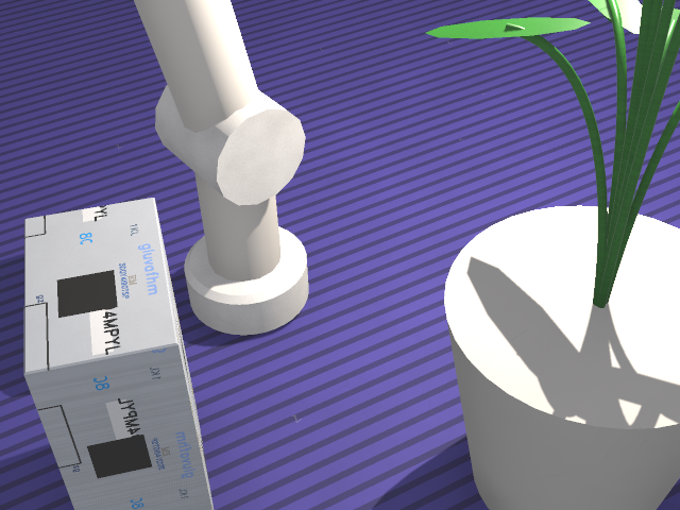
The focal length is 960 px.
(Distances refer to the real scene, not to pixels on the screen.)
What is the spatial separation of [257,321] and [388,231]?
13.3cm

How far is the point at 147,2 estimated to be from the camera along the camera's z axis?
0.457 meters

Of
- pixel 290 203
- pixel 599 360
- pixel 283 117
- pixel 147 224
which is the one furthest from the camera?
pixel 290 203

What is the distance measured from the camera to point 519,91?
80.8 centimetres

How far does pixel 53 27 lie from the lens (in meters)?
0.914

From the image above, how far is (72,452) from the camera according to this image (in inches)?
16.25

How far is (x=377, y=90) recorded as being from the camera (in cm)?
81.5

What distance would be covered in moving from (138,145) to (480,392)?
0.434 meters

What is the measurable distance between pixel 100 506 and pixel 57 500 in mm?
90

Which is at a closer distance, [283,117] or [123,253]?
[123,253]

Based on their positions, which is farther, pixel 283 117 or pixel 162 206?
pixel 162 206

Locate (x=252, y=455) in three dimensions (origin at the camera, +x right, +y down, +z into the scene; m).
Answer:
(-0.049, 0.113, 0.538)

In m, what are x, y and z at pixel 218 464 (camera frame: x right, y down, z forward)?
(-0.068, 0.117, 0.534)

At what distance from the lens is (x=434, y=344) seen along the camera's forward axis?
59.6 cm

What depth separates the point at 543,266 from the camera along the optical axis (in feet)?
1.505

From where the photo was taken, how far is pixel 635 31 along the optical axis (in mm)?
395

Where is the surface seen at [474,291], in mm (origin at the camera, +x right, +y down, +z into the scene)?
(63, 17, 447)

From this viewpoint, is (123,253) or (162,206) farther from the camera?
(162,206)

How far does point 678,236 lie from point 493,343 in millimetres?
121

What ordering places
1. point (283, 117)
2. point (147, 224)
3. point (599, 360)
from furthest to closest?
point (283, 117) → point (147, 224) → point (599, 360)

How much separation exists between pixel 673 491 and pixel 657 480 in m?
0.091

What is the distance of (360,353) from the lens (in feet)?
1.945
